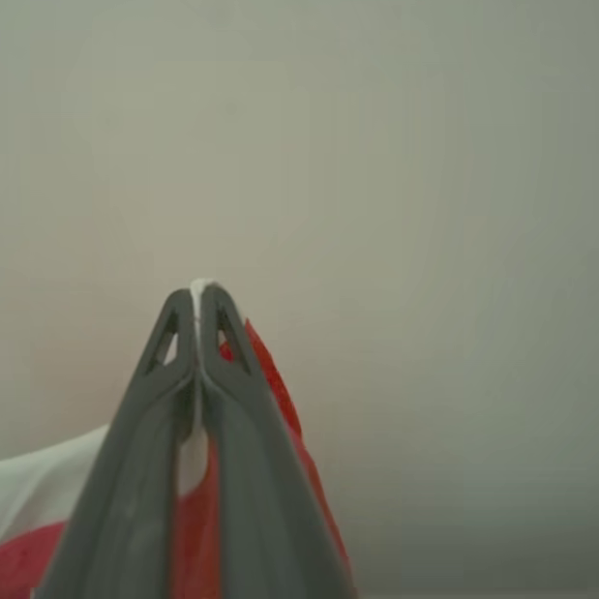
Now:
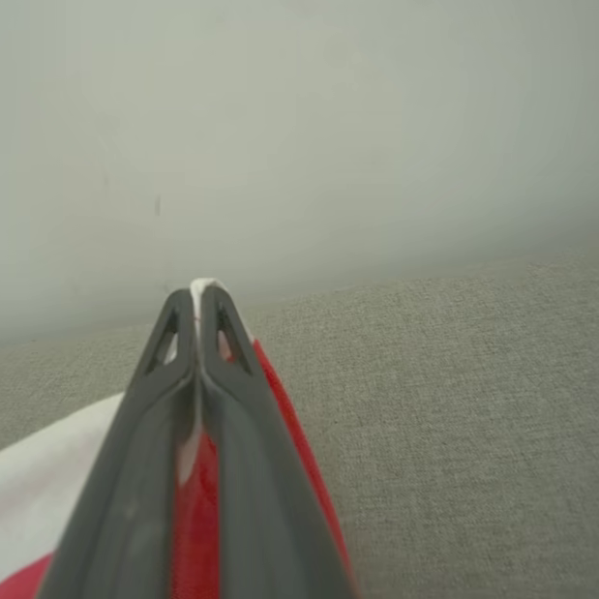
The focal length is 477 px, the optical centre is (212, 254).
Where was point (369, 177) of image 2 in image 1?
[385, 457]
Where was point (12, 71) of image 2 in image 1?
[23, 302]
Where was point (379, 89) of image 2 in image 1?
[399, 374]
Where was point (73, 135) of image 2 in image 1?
[72, 370]
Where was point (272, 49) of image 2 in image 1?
[289, 322]
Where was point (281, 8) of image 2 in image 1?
[301, 287]
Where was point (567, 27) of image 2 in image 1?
out of view
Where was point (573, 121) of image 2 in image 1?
out of view
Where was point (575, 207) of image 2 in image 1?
out of view
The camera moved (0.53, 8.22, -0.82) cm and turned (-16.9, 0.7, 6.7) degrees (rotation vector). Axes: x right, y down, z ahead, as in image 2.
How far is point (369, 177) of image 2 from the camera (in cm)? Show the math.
Match in image 1: (385, 457)
Lens distortion: small
Without the rotation = (385, 457) rotated by (16.9, -0.7, -6.7) degrees = (380, 286)
Disparity in y = 286 - 177 = 109 px
Pixels from centre = 286 - 254 = 32 px
Depth = (focal length * move down - pixels from centre * move ahead) / disparity = (477 * 8.22 - 32 * (-0.82)) / 109 = (3920.94 - (-26.24)) / 109 = 3947.18 / 109 = 36.2 cm
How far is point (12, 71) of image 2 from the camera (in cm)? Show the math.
Match in image 1: (23, 302)
Lens distortion: small
Without the rotation = (23, 302) rotated by (16.9, -0.7, -6.7) degrees = (13, 183)
Disparity in y = 183 - 71 = 112 px
Pixels from centre = 183 - 254 = -71 px
Depth = (focal length * move down - pixels from centre * move ahead) / disparity = (477 * 8.22 - (-71) * (-0.82)) / 112 = (3920.94 - 58.22) / 112 = 3862.72 / 112 = 34.5 cm
